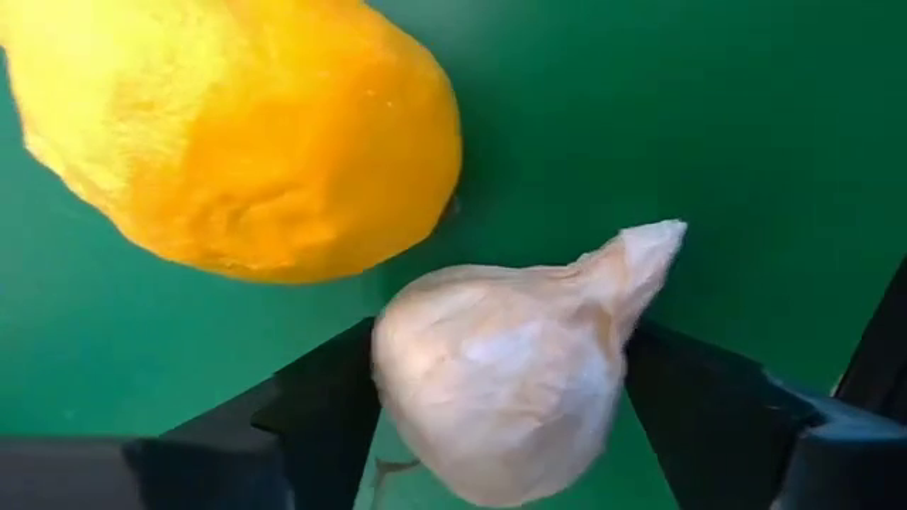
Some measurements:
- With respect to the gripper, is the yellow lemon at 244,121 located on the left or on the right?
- left
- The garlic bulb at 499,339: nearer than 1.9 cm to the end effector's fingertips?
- no
